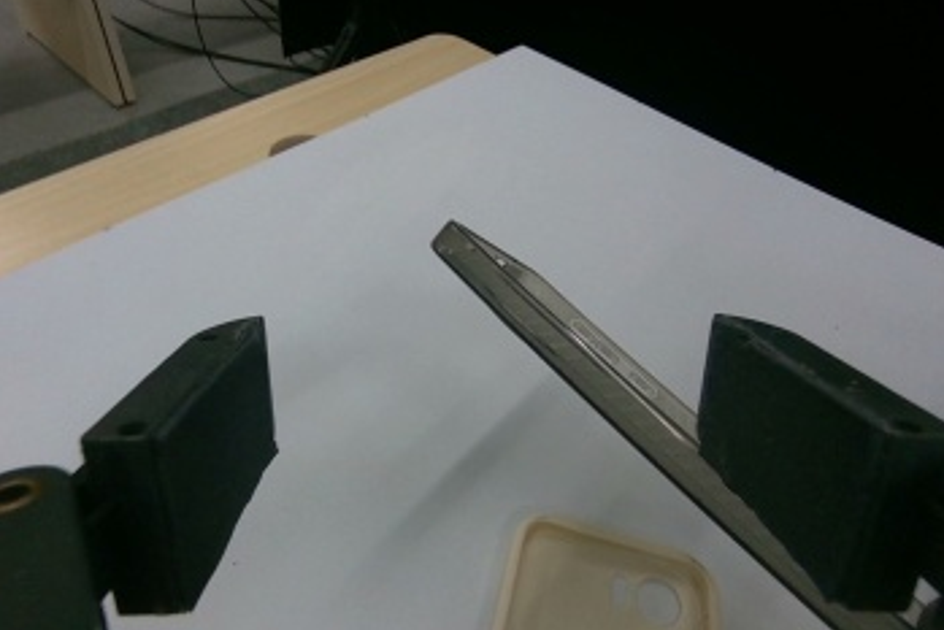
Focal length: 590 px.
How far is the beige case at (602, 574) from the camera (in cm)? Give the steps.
Real size ~ 8.2 cm
Edge pixels: (507, 574), (707, 574)
Size in pixels = 707 - 507 = 200 px
Distance = focal length * real size / size in pixels = 590 * 8.2 / 200 = 24.2 cm
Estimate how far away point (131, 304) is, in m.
0.304
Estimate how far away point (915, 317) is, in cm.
35.1
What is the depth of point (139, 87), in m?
1.590
